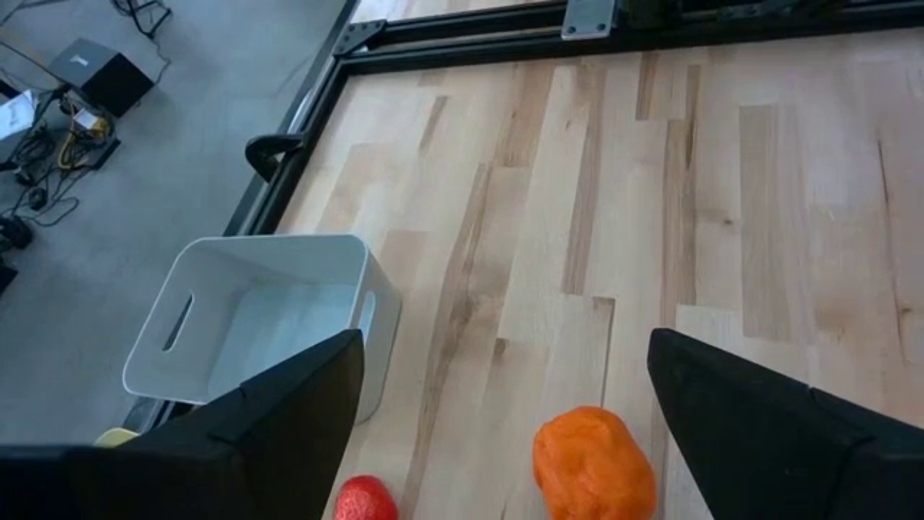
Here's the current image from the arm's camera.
Prompt: If the gripper moves 200 mm in the direction it points, is it still short of the white-looking bin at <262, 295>, or not? Write 1 for yes and 0 for no.
Response: 1

Prompt: Camera view: the orange at <592, 468> left or right of the gripper?
Response: Right.

Prompt: Is the target, the white-looking bin, left or right of where the fingers are?
Response: Left.

Prompt: What's the approach-axis offset to the orange at <592, 468> from the fingertips? Roughly is fine.
Response: 105 mm.

